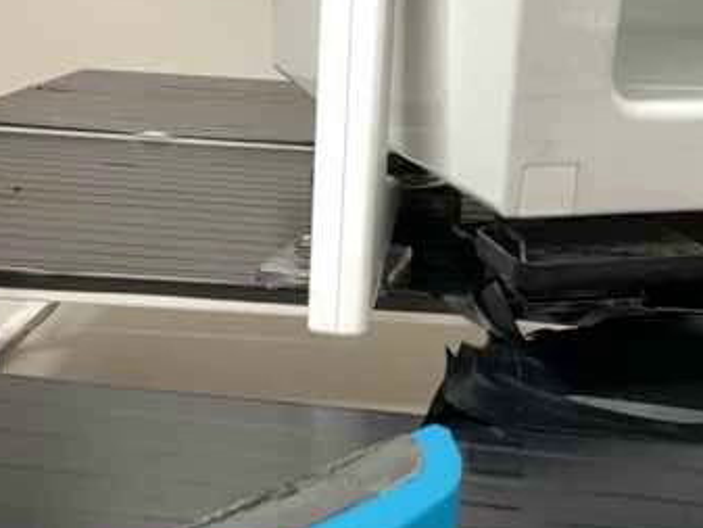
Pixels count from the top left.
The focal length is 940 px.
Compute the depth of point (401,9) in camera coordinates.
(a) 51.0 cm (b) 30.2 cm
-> (b)
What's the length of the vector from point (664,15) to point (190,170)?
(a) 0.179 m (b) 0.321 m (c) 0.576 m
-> (b)
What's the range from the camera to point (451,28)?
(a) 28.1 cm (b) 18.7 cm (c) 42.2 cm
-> (a)
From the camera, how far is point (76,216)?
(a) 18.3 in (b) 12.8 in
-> (a)
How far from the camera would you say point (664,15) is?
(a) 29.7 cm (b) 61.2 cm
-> (b)
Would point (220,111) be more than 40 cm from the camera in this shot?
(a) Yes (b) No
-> (a)
